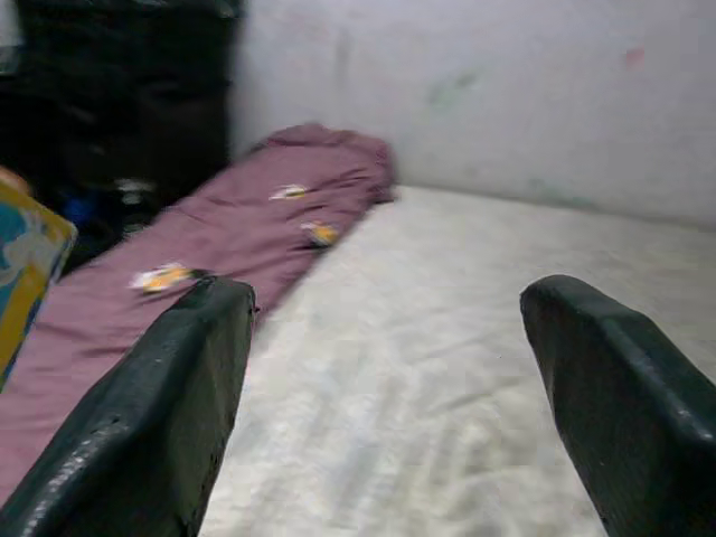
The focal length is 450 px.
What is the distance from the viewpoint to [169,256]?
894 millimetres

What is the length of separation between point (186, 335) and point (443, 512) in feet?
1.609

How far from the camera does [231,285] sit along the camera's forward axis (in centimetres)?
9.3

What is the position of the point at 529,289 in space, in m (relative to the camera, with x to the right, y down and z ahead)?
(0.039, 0.006, 0.105)

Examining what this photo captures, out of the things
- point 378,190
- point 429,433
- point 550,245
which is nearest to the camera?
point 429,433

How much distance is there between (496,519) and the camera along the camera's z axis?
0.471 metres

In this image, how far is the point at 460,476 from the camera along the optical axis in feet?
1.686

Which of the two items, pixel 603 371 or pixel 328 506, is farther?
pixel 328 506

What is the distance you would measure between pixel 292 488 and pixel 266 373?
18.7 cm

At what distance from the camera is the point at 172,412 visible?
0.060 metres

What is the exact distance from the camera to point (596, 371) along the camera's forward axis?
0.243ft

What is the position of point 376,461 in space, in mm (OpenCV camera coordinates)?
(21, 230, 526)

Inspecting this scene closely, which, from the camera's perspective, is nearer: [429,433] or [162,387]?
[162,387]

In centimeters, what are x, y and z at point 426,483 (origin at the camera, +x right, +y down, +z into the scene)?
(7.6, 24.5, 50.4)

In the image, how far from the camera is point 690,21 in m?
0.991

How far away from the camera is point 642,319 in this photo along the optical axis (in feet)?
0.242

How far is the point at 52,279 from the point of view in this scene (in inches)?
12.10

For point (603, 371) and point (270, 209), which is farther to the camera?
point (270, 209)

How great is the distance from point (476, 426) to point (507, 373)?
120 mm

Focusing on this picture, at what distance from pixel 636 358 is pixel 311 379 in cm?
60.2

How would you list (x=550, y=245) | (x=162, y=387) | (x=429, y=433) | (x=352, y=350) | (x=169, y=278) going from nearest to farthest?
(x=162, y=387), (x=429, y=433), (x=352, y=350), (x=169, y=278), (x=550, y=245)

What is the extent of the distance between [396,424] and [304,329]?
23.3 cm

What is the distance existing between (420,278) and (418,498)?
457 mm
